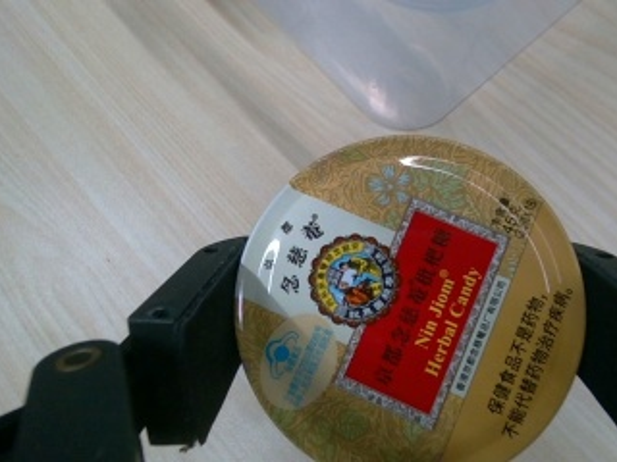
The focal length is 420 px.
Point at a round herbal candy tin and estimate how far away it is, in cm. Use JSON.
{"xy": [411, 312], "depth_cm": 7.0}
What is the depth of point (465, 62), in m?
0.223
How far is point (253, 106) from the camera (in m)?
0.216
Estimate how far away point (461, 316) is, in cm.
6.9
